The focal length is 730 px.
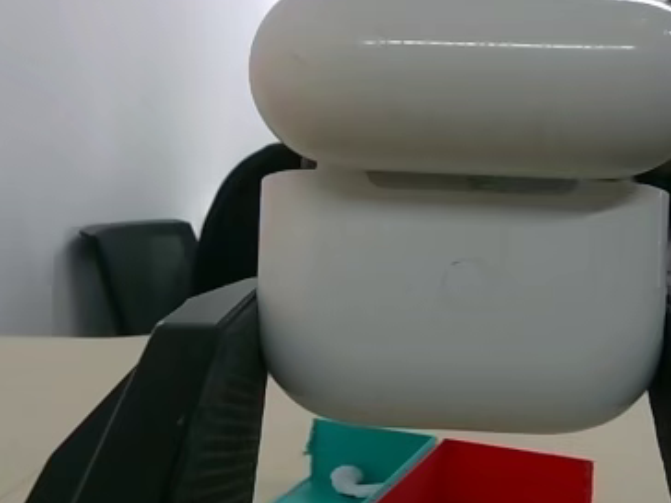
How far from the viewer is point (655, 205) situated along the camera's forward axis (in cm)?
8.5

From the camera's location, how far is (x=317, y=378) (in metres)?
0.087

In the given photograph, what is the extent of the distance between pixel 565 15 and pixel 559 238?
2.5 centimetres

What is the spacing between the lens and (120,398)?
70 mm

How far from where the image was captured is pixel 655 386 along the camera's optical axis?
0.089 meters

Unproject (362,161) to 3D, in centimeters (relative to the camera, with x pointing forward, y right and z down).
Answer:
(8.3, 0.3, -1.0)

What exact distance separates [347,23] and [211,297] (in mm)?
39

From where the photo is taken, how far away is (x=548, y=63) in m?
0.073

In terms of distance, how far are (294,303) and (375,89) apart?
0.090 feet

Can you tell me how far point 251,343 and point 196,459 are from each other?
0.024m

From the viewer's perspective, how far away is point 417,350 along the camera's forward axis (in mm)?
84

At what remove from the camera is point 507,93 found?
2.91 inches

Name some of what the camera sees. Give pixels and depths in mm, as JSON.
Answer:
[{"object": "case", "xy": [459, 301], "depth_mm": 83}]

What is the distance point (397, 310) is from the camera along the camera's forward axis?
0.084 meters

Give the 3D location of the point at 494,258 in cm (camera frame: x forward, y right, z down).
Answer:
(8.3, 1.9, 0.1)
